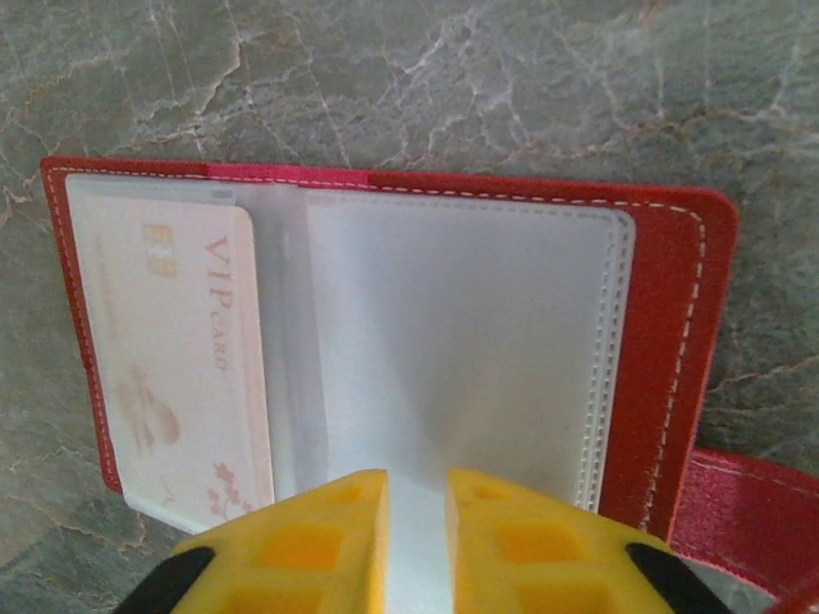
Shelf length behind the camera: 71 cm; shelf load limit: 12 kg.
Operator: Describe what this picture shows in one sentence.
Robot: An open red card holder with clear plastic sleeves and a pale card on its left side lies on a grey-green marbled surface, with yellow gripper fingers at the bottom edge.
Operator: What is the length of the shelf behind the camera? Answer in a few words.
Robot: 71 cm
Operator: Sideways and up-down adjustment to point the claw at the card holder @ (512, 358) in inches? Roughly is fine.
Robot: Move the gripper 1 in to the right and 1 in up.
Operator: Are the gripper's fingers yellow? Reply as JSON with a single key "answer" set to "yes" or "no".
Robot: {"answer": "yes"}
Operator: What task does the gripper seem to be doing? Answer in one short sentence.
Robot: The gripper seems to be working with an open card holder, perhaps to handle a card or close it.
